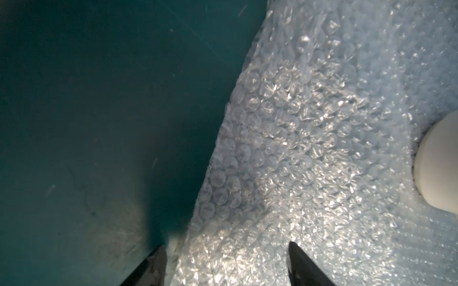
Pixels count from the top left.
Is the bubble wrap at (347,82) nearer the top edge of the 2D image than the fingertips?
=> Yes.
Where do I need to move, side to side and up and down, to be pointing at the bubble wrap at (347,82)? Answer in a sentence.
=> It needs 7.2 centimeters to the right and 7.7 centimeters up.
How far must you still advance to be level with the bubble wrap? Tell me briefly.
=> Estimated 3.9 centimeters.
